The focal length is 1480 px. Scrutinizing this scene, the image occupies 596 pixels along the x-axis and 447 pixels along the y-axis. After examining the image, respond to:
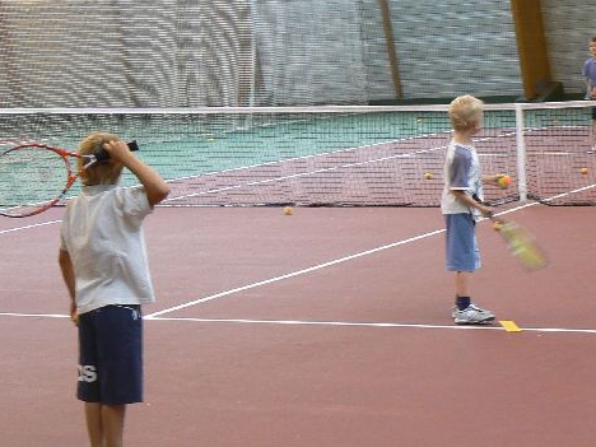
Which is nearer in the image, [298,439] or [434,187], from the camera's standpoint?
[298,439]

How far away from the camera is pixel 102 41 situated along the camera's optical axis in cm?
2128

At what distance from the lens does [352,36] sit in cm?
2596

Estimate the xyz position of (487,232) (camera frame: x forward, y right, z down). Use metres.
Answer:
(11.94, 1.51, 0.07)

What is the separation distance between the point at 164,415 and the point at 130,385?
3.30 feet

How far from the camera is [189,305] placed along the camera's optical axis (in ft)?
30.0

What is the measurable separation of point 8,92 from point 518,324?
44.1ft

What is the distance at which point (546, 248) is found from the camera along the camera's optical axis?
1076 cm

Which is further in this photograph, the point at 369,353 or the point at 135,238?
the point at 369,353

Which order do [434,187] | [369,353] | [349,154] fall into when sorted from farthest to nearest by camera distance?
1. [349,154]
2. [434,187]
3. [369,353]

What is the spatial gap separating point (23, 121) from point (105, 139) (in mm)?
16480

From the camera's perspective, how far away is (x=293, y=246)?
37.6 feet

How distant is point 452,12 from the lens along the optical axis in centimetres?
2700

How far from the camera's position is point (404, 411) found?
6188 mm

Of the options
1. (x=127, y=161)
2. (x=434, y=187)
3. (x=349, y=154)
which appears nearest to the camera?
(x=127, y=161)

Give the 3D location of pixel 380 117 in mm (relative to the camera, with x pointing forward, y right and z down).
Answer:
(27551, 1527, -1965)

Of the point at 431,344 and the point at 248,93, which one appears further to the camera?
the point at 248,93

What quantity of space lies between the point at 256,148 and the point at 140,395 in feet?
53.9

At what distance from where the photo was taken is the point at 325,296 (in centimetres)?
919

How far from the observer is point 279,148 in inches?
852

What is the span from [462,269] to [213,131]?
1618cm

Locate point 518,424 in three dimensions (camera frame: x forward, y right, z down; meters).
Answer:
(5.86, 0.86, 0.79)

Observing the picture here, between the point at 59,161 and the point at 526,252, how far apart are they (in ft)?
34.0
